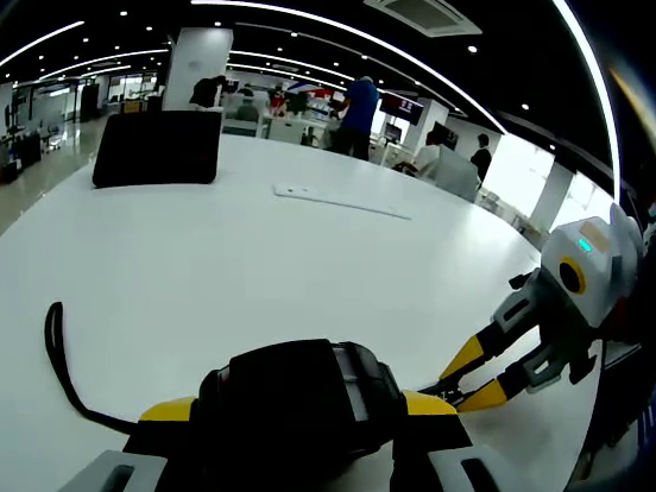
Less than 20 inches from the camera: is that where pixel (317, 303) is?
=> yep
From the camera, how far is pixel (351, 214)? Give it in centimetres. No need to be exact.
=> 43 centimetres
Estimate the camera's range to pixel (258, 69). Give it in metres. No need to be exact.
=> 5.40 metres
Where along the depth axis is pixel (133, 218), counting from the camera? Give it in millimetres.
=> 242 millimetres
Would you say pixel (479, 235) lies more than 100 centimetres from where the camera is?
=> nope
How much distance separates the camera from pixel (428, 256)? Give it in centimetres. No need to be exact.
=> 39 centimetres
